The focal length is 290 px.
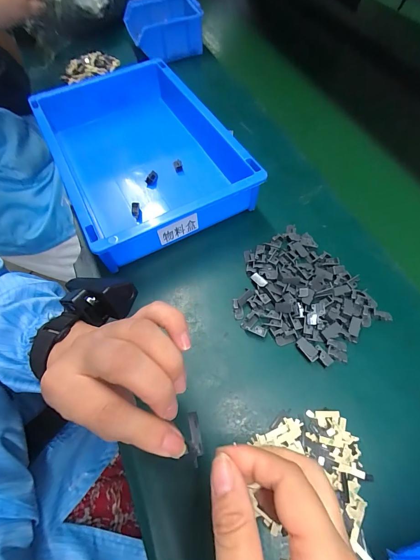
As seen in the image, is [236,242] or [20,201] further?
[20,201]

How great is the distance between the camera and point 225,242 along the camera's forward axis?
374 millimetres

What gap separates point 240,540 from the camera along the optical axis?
0.397ft

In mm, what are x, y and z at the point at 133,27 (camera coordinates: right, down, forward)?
(-160, -530, 620)

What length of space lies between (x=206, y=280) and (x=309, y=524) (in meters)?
0.259

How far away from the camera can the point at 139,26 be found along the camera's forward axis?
0.597m

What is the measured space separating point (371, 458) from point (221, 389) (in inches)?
5.66

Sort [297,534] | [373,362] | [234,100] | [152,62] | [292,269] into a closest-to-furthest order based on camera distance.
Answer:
1. [297,534]
2. [373,362]
3. [292,269]
4. [152,62]
5. [234,100]

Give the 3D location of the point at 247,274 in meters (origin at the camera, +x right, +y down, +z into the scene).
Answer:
(0.045, -0.006, 0.345)

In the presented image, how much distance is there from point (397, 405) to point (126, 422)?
0.854 feet

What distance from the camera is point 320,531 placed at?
0.117 m

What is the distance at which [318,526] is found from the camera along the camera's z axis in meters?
0.118

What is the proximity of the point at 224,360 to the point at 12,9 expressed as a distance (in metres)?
0.590

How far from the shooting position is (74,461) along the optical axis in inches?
12.82

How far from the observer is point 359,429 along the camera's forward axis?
10.58 inches

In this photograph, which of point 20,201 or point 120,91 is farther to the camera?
point 20,201

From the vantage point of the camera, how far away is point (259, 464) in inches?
5.73

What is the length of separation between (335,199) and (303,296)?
0.169m

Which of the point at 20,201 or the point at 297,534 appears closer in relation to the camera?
the point at 297,534

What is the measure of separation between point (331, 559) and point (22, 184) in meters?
0.776

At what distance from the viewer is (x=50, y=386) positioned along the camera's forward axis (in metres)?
0.151

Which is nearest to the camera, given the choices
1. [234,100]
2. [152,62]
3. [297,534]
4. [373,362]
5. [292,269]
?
[297,534]

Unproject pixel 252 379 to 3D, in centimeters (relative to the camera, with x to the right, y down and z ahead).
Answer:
(4.3, 10.0, 29.3)
